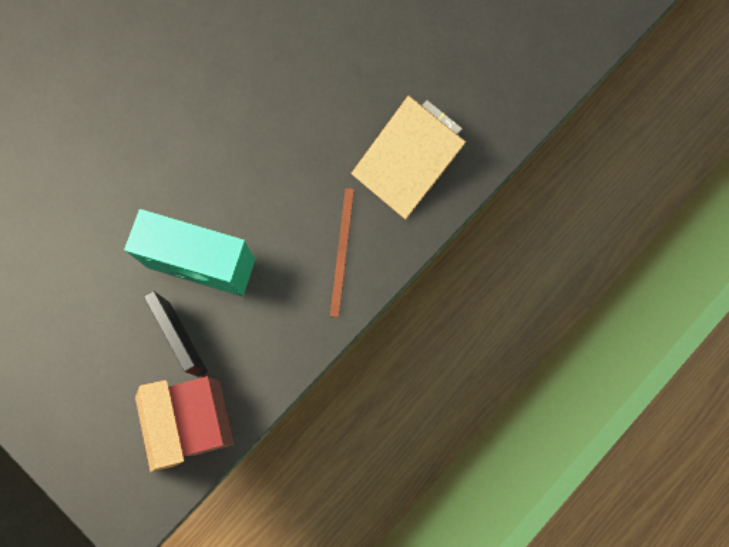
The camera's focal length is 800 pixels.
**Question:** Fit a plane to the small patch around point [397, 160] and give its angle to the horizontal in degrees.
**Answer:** around 28 degrees

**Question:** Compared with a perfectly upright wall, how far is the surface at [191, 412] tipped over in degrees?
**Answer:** around 90 degrees

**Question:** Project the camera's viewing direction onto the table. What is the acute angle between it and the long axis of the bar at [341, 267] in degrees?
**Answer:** around 6 degrees

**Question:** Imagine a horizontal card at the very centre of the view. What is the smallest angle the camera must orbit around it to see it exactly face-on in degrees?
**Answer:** around 12 degrees

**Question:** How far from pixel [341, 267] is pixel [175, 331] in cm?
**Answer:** around 24.4 centimeters

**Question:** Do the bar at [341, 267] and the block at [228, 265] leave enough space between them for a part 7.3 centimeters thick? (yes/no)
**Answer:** yes

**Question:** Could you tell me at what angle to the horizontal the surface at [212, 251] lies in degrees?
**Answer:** around 0 degrees

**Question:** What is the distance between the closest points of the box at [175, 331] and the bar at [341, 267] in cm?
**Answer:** around 18.2 centimeters

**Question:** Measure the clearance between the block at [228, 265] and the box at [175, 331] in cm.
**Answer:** around 3.6 centimeters

